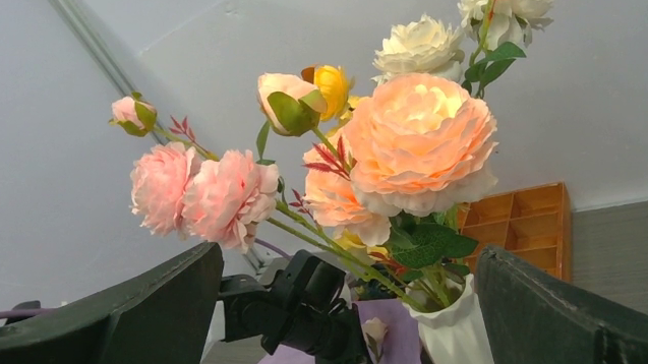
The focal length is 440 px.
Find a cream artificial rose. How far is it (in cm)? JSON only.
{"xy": [423, 42], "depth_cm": 31.0}
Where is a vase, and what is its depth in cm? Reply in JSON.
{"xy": [453, 336], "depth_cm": 40.2}
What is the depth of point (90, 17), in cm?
95.0
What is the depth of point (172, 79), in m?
0.966
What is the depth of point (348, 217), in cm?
24.7
